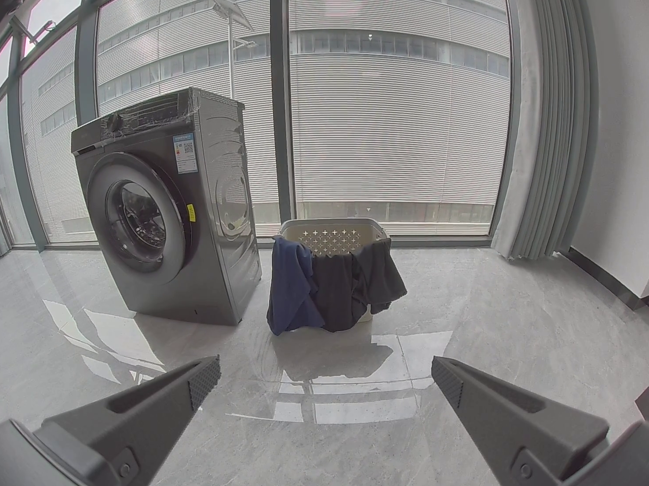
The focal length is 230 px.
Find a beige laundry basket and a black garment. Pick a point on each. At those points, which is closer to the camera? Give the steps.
Beige laundry basket: at (323, 236), depth ~ 95.5 cm
Black garment: at (364, 278), depth ~ 70.8 cm
Comparison: 70.8 < 95.5
Closer to the camera: black garment
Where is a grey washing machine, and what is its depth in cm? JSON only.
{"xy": [162, 166], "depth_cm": 57.4}
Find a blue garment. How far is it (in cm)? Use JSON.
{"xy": [291, 311], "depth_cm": 72.0}
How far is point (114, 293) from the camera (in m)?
1.015
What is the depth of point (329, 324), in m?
0.776
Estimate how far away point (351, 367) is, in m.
0.686
